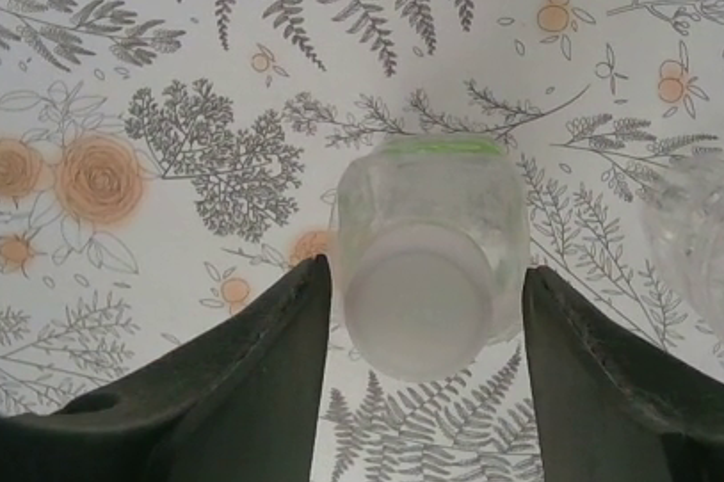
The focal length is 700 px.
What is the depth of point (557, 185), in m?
0.302
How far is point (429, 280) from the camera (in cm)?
13.9
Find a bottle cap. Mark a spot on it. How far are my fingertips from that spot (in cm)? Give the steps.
Where the fingertips would meet: at (425, 276), depth: about 14.9 cm
Bottle cap: at (420, 287), depth: about 14.0 cm
Ahead = object depth - fingertip depth = 14.0 - 14.9 = -0.9 cm
Right of the fingertips: about -0.1 cm
Down from the fingertips: about 0.1 cm
Straight-line distance = sqrt(ahead^2 + right^2 + down^2) = sqrt((-0.9)^2 + (-0.1)^2 + 0.1^2) = 0.9 cm
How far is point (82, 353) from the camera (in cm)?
32.2
